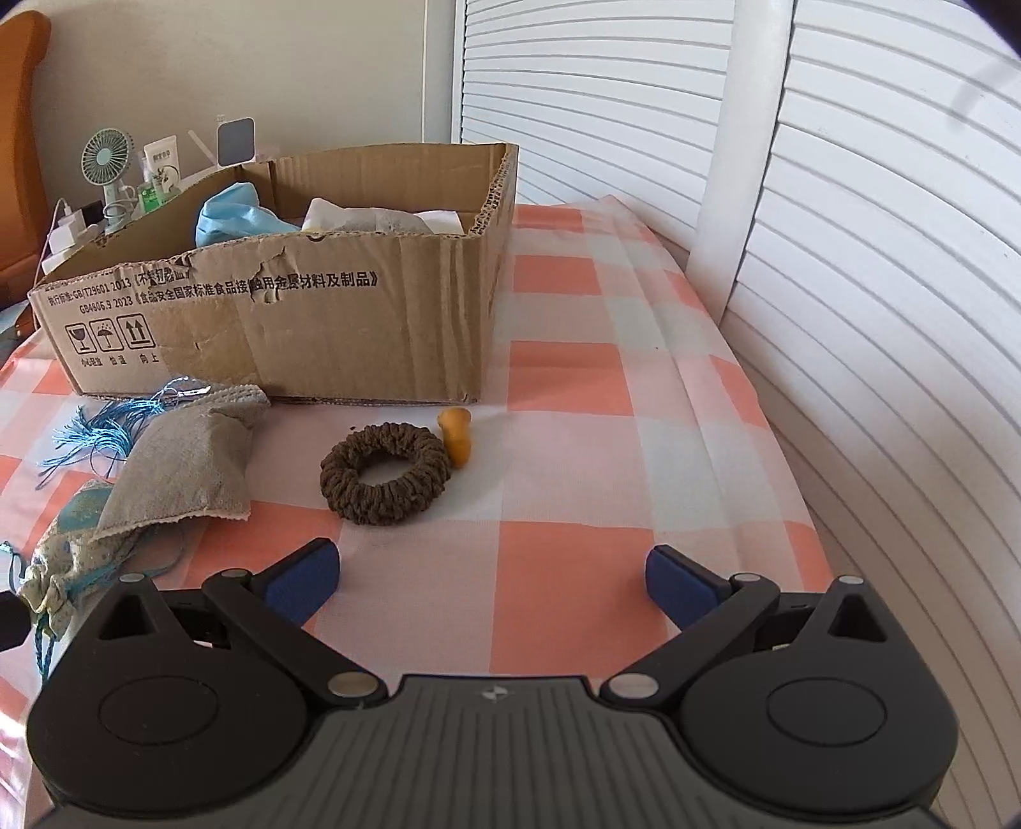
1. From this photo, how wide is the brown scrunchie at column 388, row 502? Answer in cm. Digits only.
4.7
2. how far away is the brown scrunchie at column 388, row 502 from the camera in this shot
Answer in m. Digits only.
0.159
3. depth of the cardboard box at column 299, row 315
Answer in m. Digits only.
0.169
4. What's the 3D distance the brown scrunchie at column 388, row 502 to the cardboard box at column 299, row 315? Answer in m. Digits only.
0.080
